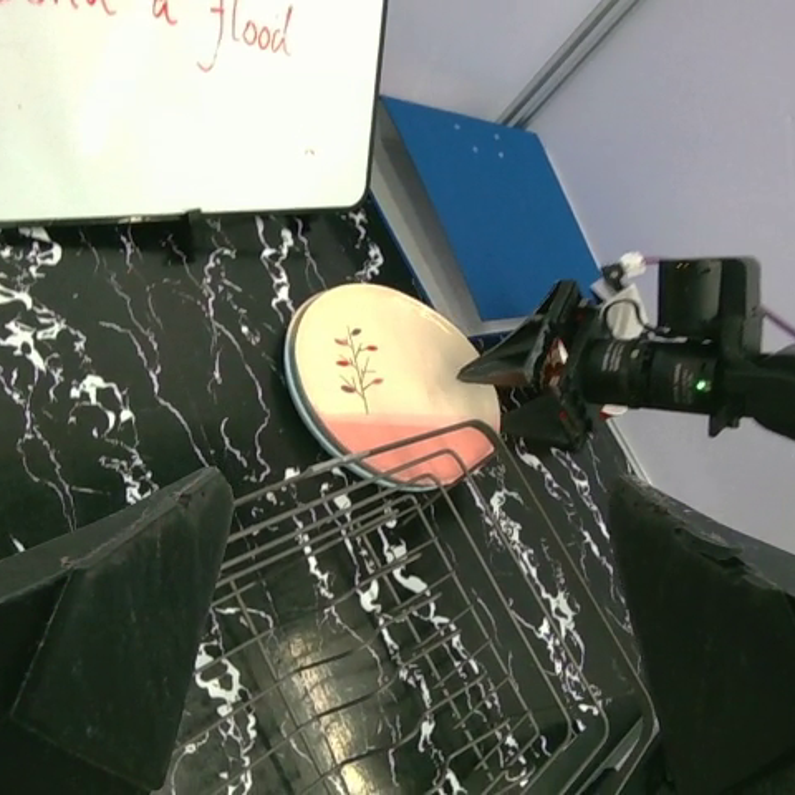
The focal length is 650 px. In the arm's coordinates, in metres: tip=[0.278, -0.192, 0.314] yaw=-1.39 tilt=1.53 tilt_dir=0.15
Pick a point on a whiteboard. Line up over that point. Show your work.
Whiteboard: at (47, 108)
Spot straight below the gripper: (95, 714)
Error right in the picture ~ -0.155 m
Error up in the picture ~ 0.338 m
Picture right, in the arm's axes = (cos(yaw), sin(yaw)) = (cos(-1.39), sin(-1.39)) = (0.180, -0.984)
Picture up, in the arm's axes = (-sin(yaw), cos(yaw)) = (0.984, 0.180)
Move = error right * picture right + error up * picture up = -0.155 * (0.180, -0.984) + 0.338 * (0.984, 0.180) = (0.305, 0.213) m
New position = tip + move = (0.278, -0.192) + (0.305, 0.213) = (0.583, 0.021) m
Distance to move = sqrt(0.305**2 + 0.213**2) = 0.372 m
Lined up to begin with (within 0.02 m)? 0.372 >= 0.02, so no
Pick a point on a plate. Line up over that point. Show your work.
Plate: at (373, 360)
Spot straight below the gripper: (95, 714)
Error right in the picture ~ 0.141 m
Error up in the picture ~ 0.310 m
Picture right, in the arm's axes = (cos(yaw), sin(yaw)) = (cos(-1.39), sin(-1.39)) = (0.180, -0.984)
Picture up, in the arm's axes = (-sin(yaw), cos(yaw)) = (0.984, 0.180)
Move = error right * picture right + error up * picture up = 0.141 * (0.180, -0.984) + 0.310 * (0.984, 0.180) = (0.330, -0.083) m
New position = tip + move = (0.278, -0.192) + (0.330, -0.083) = (0.608, -0.275) m
Distance to move = sqrt(0.330**2 + (-0.083)**2) = 0.340 m
Lined up to begin with (within 0.02 m)? 0.340 >= 0.02, so no
